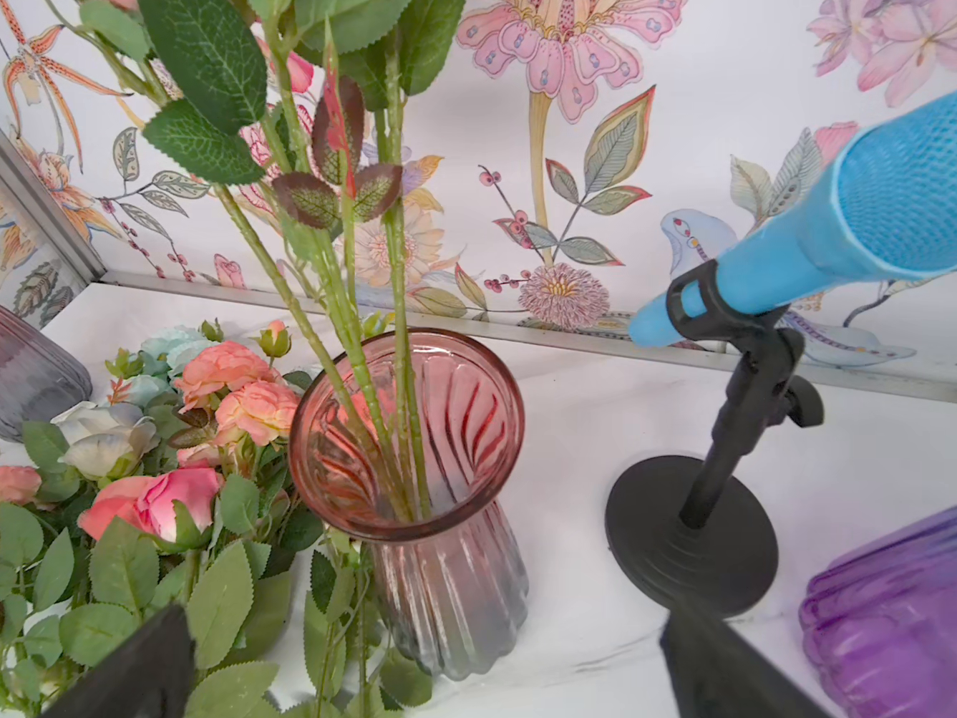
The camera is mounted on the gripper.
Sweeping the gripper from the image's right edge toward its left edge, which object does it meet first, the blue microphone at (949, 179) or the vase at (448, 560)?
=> the blue microphone
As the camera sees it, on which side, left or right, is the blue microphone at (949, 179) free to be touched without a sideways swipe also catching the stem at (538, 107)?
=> right
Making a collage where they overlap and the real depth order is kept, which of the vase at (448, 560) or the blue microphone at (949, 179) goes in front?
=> the blue microphone
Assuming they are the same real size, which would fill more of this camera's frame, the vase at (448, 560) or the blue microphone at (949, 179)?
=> the blue microphone
